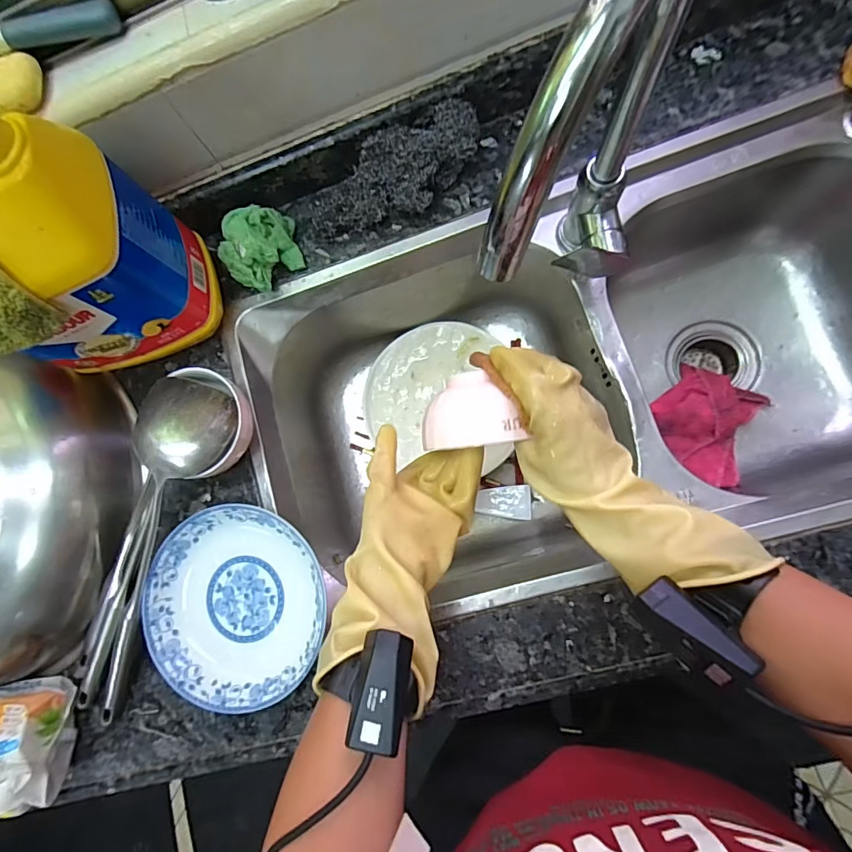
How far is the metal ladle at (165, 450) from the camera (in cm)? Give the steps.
Edges: (233, 386), (78, 706)
Real size ≈ 36.1 cm
Apparent size = √((233 - 78)² + (706 - 386)²) = 356 px
Focal length ≈ 480 px
Depth = focal length · real size / apparent size = 480 · 36.1 / 356 = 48.7 cm
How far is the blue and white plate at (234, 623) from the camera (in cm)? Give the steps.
Edges: (234, 504), (234, 715)
Real size ≈ 21.1 cm
Apparent size = 715 - 504 = 211 px
Depth = focal length · real size / apparent size = 480 · 21.1 / 211 = 48.0 cm
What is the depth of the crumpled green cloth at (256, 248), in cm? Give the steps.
Edges: (217, 253), (303, 254)
Real size ≈ 9.6 cm
Apparent size = √((303 - 217)² + (254 - 253)²) = 86 px
Depth = focal length · real size / apparent size = 480 · 9.6 / 86 = 53.6 cm
